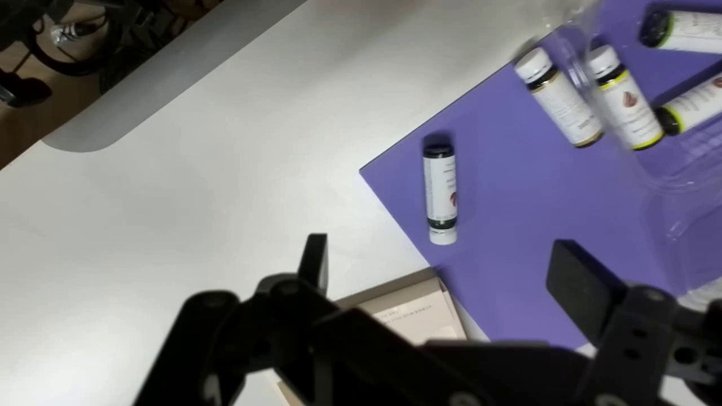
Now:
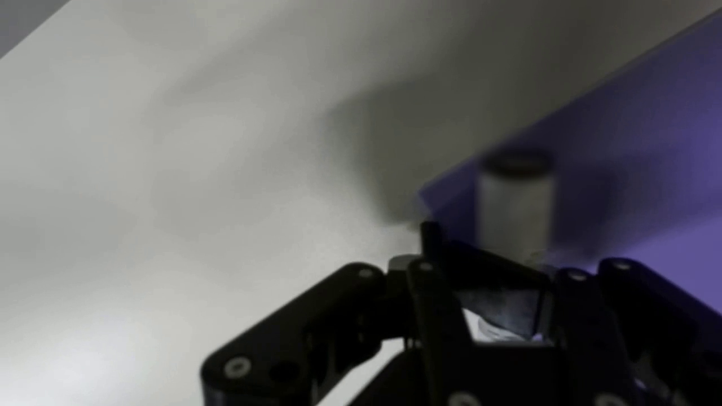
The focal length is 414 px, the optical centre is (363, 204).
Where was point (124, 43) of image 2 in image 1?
[213, 107]
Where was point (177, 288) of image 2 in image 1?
[240, 232]
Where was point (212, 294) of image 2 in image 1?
[259, 233]
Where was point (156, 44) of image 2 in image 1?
[230, 106]
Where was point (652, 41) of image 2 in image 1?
[459, 94]
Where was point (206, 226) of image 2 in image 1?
[256, 196]
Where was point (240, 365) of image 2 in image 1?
on the gripper
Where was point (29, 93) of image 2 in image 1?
[161, 133]
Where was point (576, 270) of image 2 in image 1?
on the gripper
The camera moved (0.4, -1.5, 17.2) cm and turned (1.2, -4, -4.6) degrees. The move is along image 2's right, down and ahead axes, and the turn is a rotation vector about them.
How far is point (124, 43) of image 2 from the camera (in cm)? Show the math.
In image 1: (213, 107)
Lens distortion: small
With the camera's turn undone = (213, 107) rotated by (-1.2, 4, 4.6) degrees = (253, 108)
Parallax in x = 253 - 124 = 129 px
Pixels from centre = 253 - 363 = -110 px
Depth = (focal length * move right - pixels from centre * move ahead) / parallax = (414 * 0.4 - (-110) * 17.2) / 129 = (165.6 - (-1892)) / 129 = 2057.6 / 129 = 16.0 cm
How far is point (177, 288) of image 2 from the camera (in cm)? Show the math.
In image 1: (240, 232)
Lens distortion: small
With the camera's turn undone = (240, 232) rotated by (-1.2, 4, 4.6) degrees = (269, 231)
Parallax in x = 269 - 177 = 92 px
Pixels from centre = 269 - 363 = -94 px
Depth = (focal length * move right - pixels from centre * move ahead) / parallax = (414 * 0.4 - (-94) * 17.2) / 92 = (165.6 - (-1616.8)) / 92 = 1782.4 / 92 = 19.4 cm
